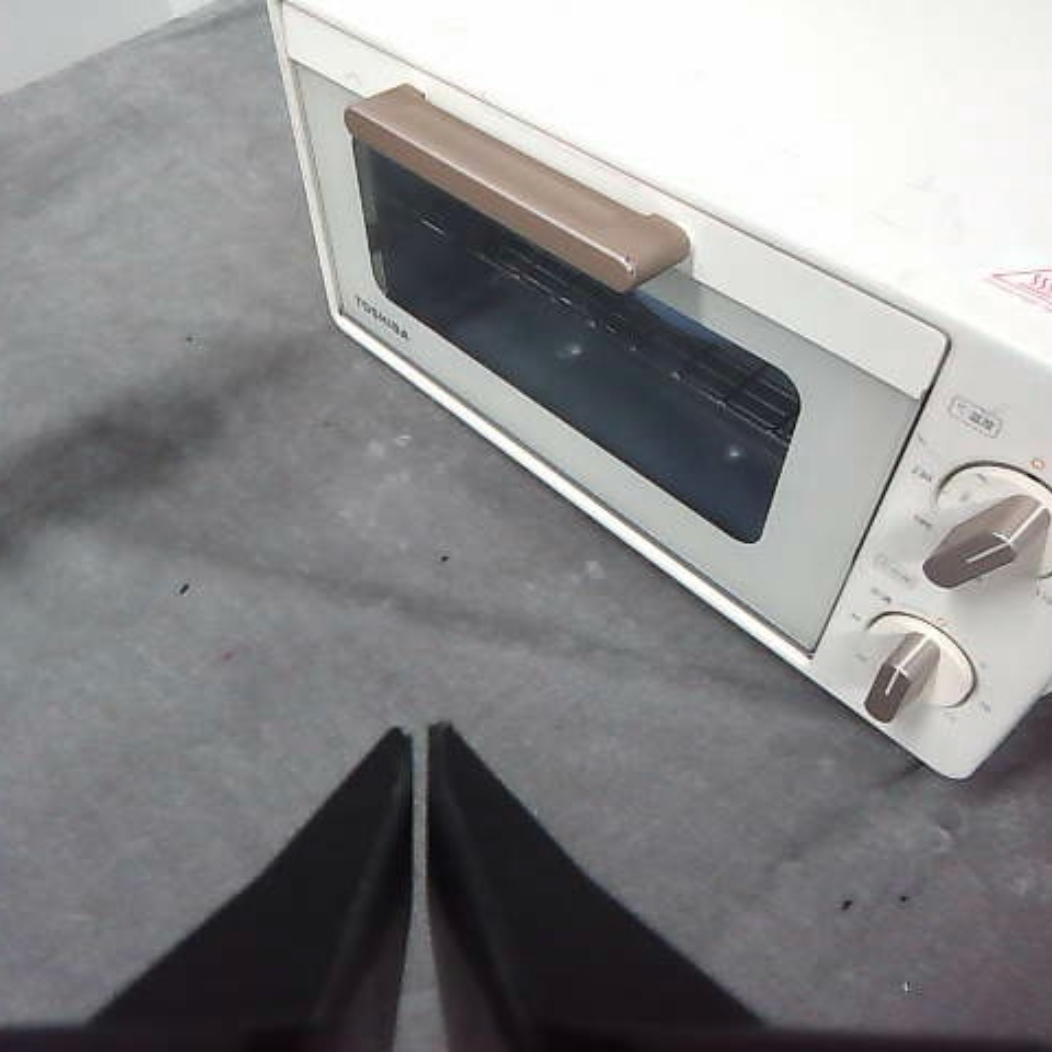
### the beige handle how wide
Roughly is fine.
Roughly 25 millimetres.

### The grey table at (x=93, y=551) is how far from the camera? Roughly is fine.
484 millimetres.

### So how far is the beige handle at (x=511, y=185) from the grey table? Roughly is fine.
~277 millimetres

